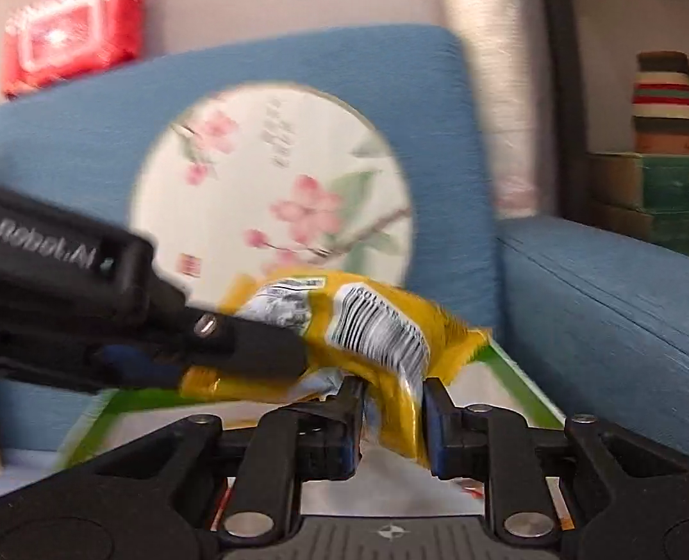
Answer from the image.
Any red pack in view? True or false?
True.
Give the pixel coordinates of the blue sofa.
(x=679, y=364)
